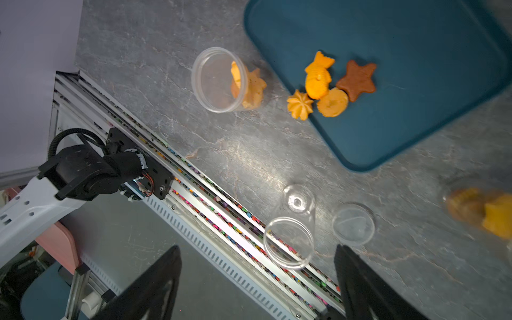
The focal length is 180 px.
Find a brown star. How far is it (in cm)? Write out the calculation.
Position in the image: (356, 82)
Edges: (340, 79), (373, 84)
Span in pixels = sqrt((373 - 340)**2 + (84 - 79)**2) = 33 px
Physical span ~ 4.5 cm
Depth = focal length * physical span / span in pixels = 180 * 4.5 / 33 = 24.5 cm
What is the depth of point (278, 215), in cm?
34.6
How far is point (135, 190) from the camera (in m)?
0.443
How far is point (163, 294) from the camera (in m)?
0.083
